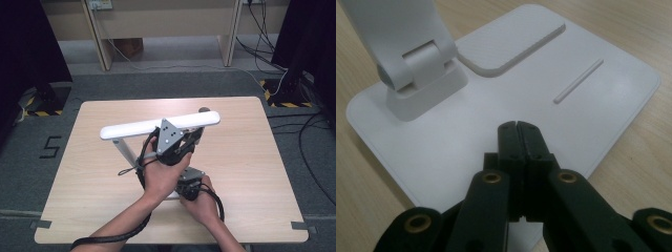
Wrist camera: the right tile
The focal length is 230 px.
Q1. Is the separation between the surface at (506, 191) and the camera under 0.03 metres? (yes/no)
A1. no

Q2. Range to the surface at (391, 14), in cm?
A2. About 9.5 centimetres.

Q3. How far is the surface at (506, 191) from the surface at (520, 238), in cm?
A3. Approximately 2.9 centimetres.

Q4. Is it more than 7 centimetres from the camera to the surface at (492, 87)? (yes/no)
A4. yes

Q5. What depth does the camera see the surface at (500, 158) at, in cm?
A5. About 7.6 centimetres.

